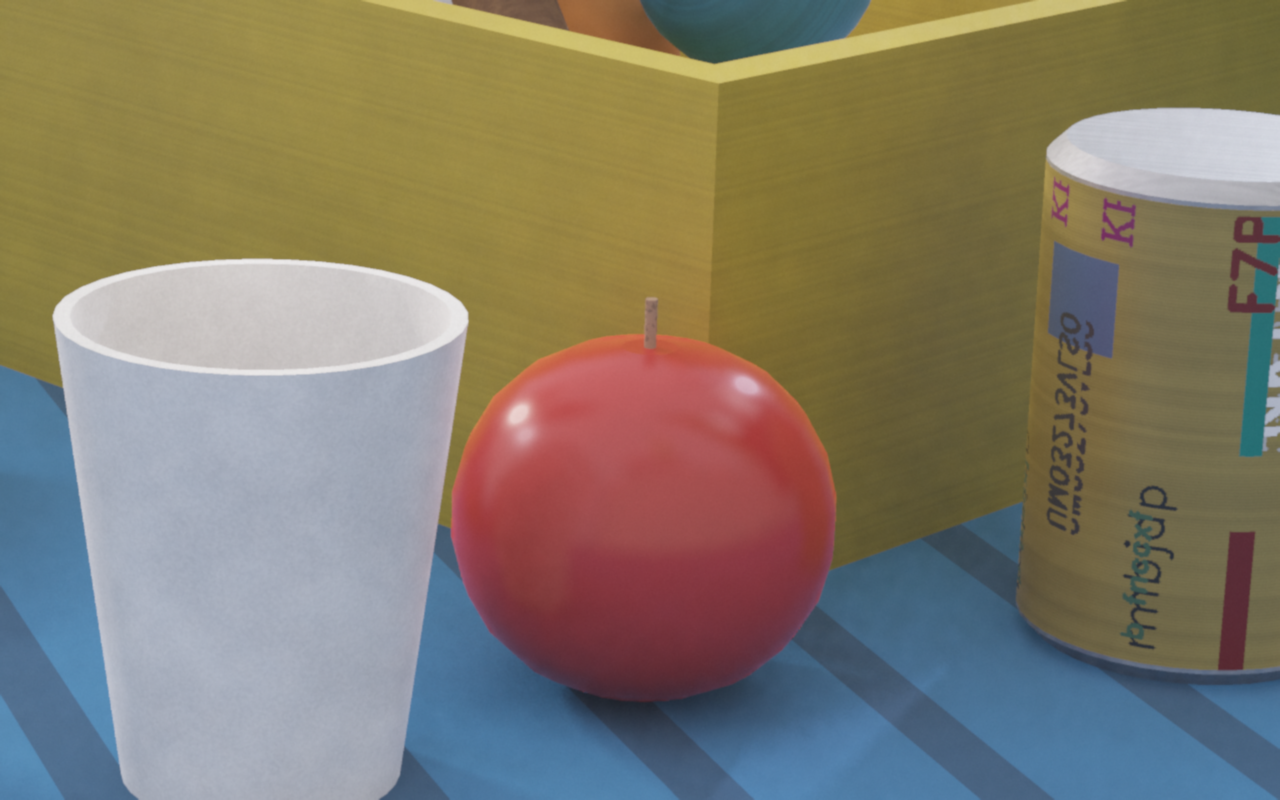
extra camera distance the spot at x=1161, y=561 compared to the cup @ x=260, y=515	10.1 cm
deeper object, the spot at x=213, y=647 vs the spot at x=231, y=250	The spot at x=231, y=250
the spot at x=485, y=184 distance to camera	81.9 cm
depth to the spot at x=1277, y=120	79.2 cm
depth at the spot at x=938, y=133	82.3 cm
